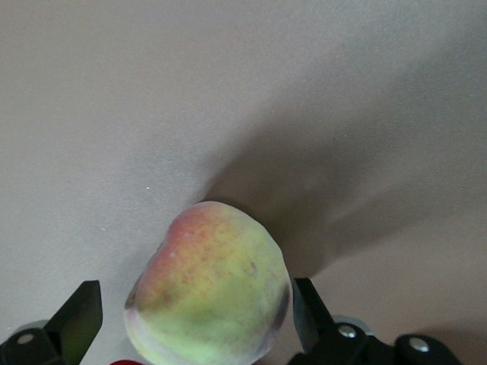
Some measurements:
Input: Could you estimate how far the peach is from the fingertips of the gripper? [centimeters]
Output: 4.3 cm
